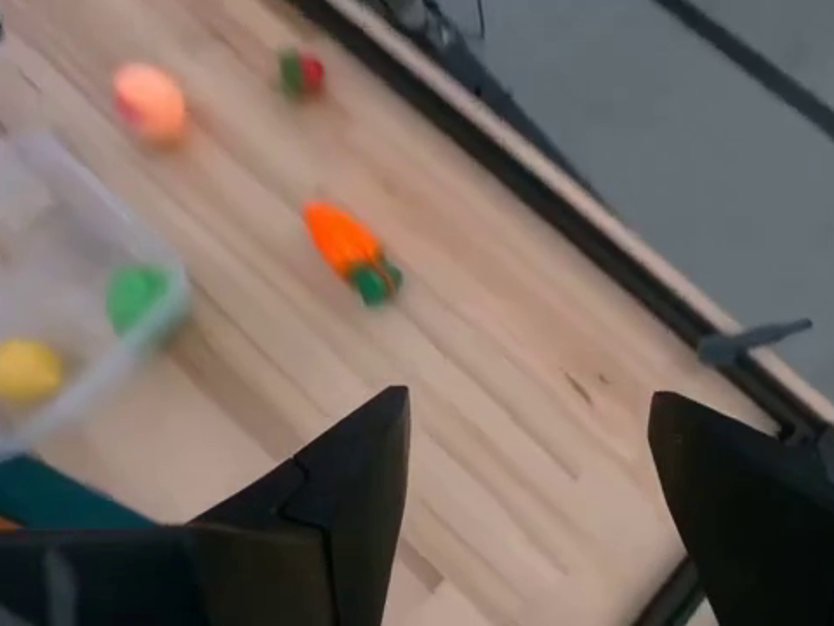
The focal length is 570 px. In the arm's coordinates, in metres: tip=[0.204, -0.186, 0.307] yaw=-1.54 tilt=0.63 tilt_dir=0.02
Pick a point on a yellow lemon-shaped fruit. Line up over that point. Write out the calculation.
Yellow lemon-shaped fruit: at (19, 362)
Where the gripper would land: (480, 461)
Offset right in the picture ≈ -0.312 m
Offset up in the picture ≈ 0.062 m
Picture right, in the arm's axes = (cos(yaw), sin(yaw)) = (cos(-1.54), sin(-1.54)) = (0.031, -1.000)
Picture up, in the arm's axes = (-sin(yaw), cos(yaw)) = (1.000, 0.031)
Move = offset right * picture right + offset up * picture up = -0.312 * (0.031, -1.000) + 0.062 * (1.000, 0.031) = (0.052, 0.314) m
New position = tip + move = (0.204, -0.186) + (0.052, 0.314) = (0.256, 0.128) m
Length of the move = sqrt(0.052^2 + 0.314^2) = 0.318 m
Lined up before moving (within 0.02 m)? 0.318 >= 0.02, so no
